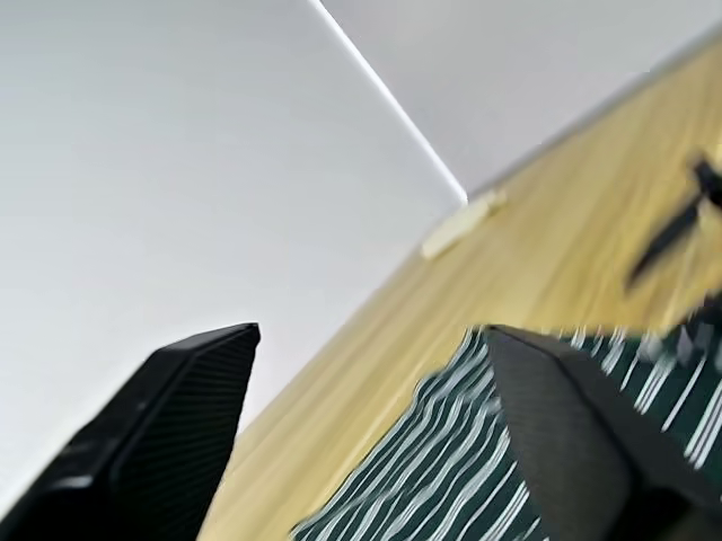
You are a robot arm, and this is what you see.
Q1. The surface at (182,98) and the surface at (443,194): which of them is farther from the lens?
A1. the surface at (443,194)

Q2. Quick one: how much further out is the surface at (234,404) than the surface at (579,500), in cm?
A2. approx. 2.5 cm

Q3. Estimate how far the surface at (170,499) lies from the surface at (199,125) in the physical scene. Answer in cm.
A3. approx. 76.9 cm

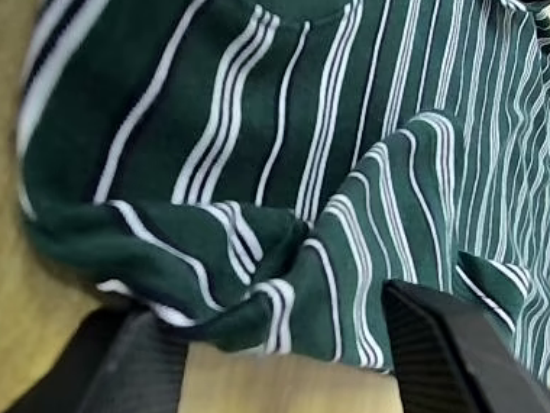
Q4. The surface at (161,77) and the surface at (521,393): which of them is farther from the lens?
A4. the surface at (161,77)

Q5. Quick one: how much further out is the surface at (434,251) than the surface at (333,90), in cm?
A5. approx. 4.2 cm

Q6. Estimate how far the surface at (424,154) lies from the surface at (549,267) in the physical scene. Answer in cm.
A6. approx. 24.5 cm

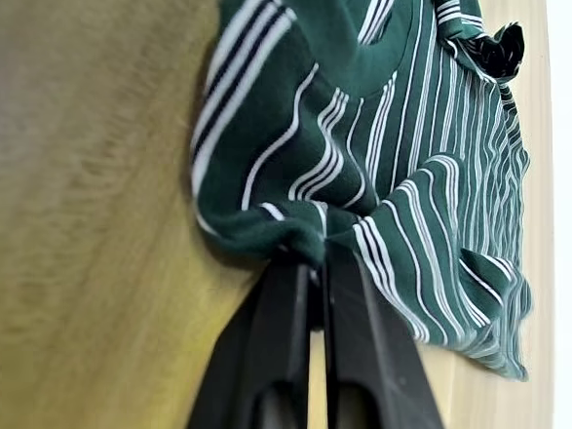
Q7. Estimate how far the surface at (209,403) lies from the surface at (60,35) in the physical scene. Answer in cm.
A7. approx. 8.9 cm

